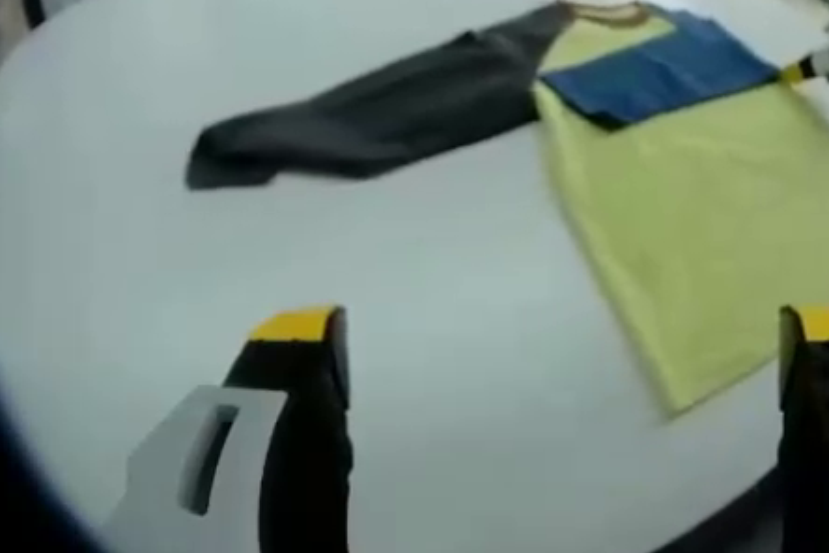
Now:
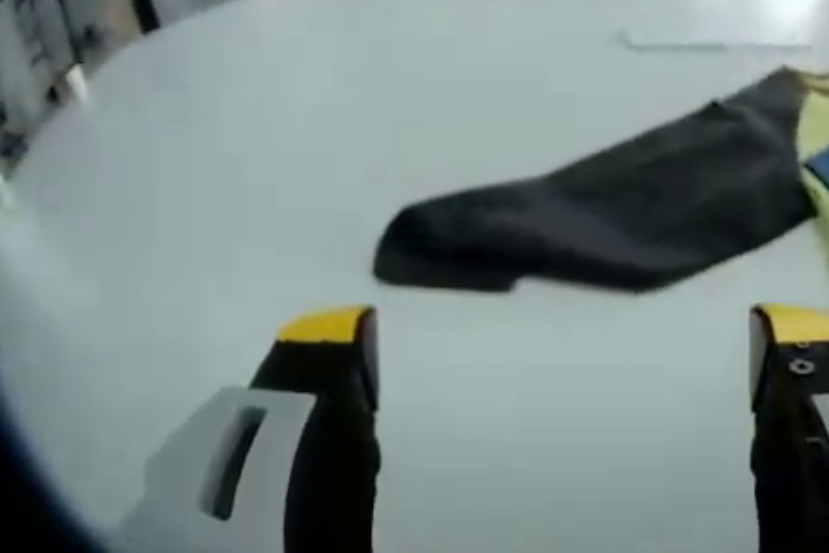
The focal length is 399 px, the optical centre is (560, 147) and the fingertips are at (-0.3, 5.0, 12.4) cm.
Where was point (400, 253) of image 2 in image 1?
[200, 163]
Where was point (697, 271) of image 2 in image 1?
[411, 162]
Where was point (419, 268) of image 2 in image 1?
[210, 173]
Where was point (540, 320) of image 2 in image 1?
[285, 202]
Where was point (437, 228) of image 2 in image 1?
[223, 140]
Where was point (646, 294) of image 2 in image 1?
[366, 180]
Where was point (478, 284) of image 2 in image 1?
[249, 181]
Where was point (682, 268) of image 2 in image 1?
[398, 159]
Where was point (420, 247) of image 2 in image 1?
[209, 155]
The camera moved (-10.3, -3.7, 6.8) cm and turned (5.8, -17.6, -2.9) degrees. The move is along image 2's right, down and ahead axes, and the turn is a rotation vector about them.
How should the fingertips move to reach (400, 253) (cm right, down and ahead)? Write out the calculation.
Same point in image 1: (200, 163)
Lens distortion: too large to triangulate
Depth by eye: about 21.5 cm
Right of the camera: about -9.4 cm
Down from the camera: about 6.2 cm
Offset = (right, down, depth) - fingertips = (-9.4, 6.2, 21.5) - (-0.3, 5.0, 12.4) = (-9.1, 1.2, 9.1) cm
Is that point where the fingertips would close? no
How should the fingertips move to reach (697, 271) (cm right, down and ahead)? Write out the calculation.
Same point in image 1: (411, 162)
Lens distortion: too large to triangulate
Depth by eye: about 21.7 cm
Right of the camera: about 8.1 cm
Down from the camera: about 7.3 cm
Offset = (right, down, depth) - fingertips = (8.1, 7.3, 21.7) - (-0.3, 5.0, 12.4) = (8.4, 2.3, 9.3) cm
Is that point where the fingertips would close? no
